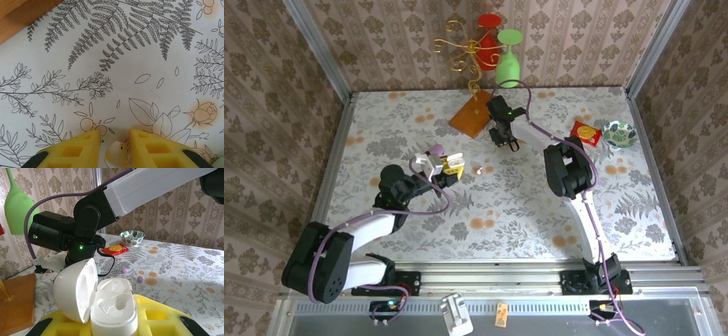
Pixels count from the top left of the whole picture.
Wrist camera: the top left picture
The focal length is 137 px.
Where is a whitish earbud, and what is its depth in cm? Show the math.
Pixel: (115, 155)
Edges: (105, 154), (126, 154)
Span in pixels = 126 − 105 = 21 px
Physical span ≈ 1.5 cm
Depth = focal length × physical span ÷ span in pixels = 137 × 1.5 ÷ 21 = 9.8 cm
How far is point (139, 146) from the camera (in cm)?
6.7
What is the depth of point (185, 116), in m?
0.101
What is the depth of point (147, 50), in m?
0.097
